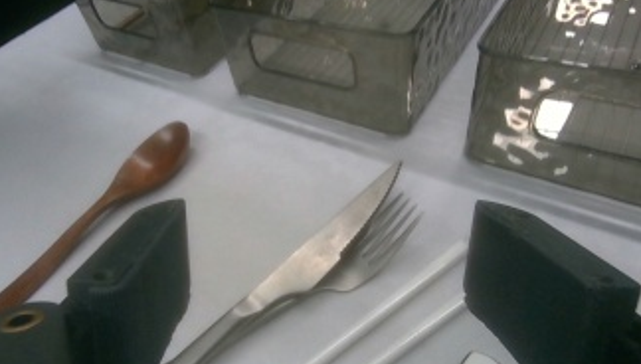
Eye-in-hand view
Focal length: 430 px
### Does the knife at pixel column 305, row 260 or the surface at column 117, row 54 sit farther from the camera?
The surface at column 117, row 54, I'd say.

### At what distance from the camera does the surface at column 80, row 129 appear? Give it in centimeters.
Roughly 34.7 cm.

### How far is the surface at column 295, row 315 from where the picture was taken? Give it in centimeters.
The depth is 21.9 cm.

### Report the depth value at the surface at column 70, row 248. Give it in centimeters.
Somewhere near 25.6 cm.

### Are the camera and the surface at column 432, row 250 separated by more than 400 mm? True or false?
false

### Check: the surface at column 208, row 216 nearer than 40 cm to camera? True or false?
true

